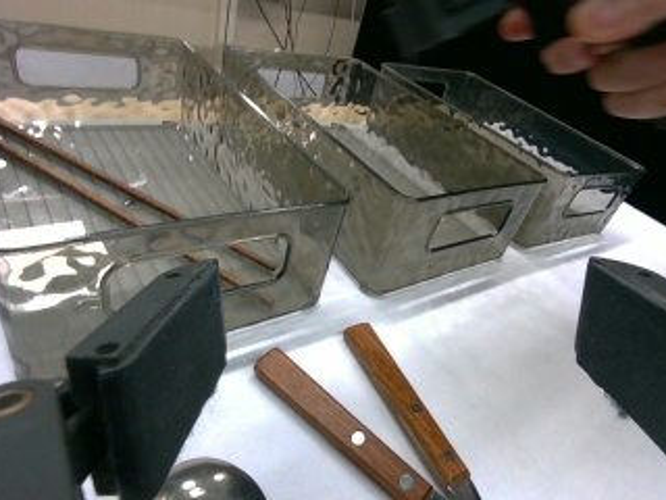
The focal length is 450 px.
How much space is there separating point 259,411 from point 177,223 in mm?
94

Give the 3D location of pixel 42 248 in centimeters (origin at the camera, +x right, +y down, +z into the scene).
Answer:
(-9.8, 0.0, 16.0)

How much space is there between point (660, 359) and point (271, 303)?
0.648ft

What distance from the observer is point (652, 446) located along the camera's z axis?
243 millimetres

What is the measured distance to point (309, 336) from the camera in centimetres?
25.5

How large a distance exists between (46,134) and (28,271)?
252 millimetres

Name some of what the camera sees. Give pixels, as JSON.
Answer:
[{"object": "spoon", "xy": [200, 482]}]

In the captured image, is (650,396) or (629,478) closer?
(650,396)

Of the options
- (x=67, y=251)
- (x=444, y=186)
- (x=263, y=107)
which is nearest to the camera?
(x=67, y=251)

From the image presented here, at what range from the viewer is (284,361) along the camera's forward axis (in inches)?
8.83

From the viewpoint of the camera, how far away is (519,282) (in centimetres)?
35.0

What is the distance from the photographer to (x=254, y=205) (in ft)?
1.08

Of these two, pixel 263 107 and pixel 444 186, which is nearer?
pixel 263 107

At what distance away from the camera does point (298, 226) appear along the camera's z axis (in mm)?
222

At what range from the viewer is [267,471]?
0.623 feet

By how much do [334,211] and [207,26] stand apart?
1340mm

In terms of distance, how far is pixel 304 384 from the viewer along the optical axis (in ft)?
0.71

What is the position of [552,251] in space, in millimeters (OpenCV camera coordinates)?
(205, 1, 406)
